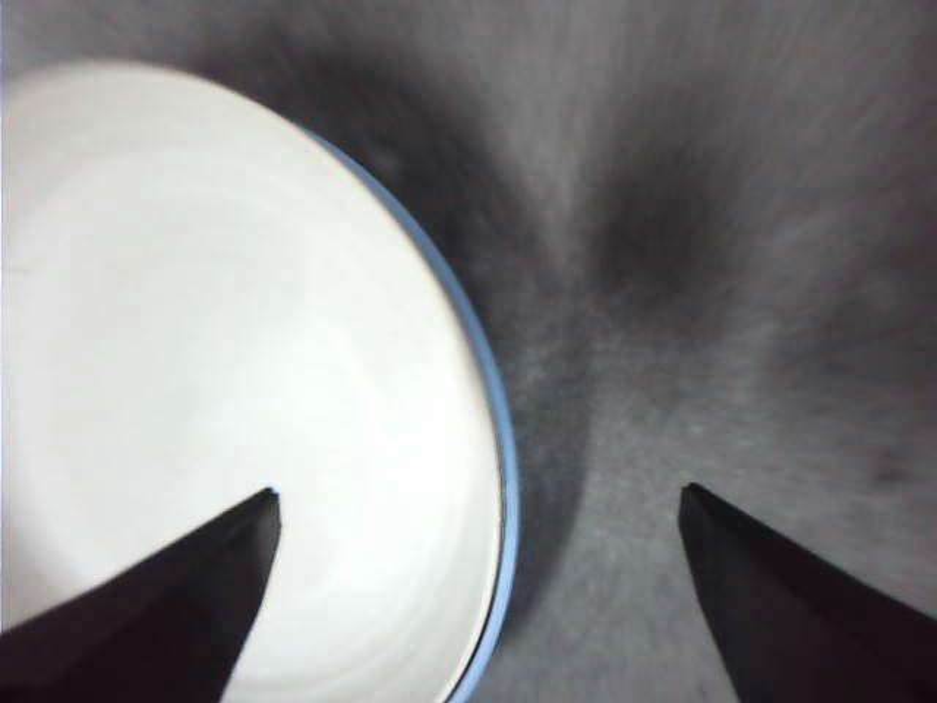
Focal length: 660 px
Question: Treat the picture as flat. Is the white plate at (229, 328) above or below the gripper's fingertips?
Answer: In the picture, the white plate at (229, 328) is above the gripper's fingertips.

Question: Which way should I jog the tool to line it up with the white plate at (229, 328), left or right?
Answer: Left, that's it.

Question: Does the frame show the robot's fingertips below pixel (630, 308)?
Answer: Yes.

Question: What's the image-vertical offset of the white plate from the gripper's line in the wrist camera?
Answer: Move 0.8 centimetres up.

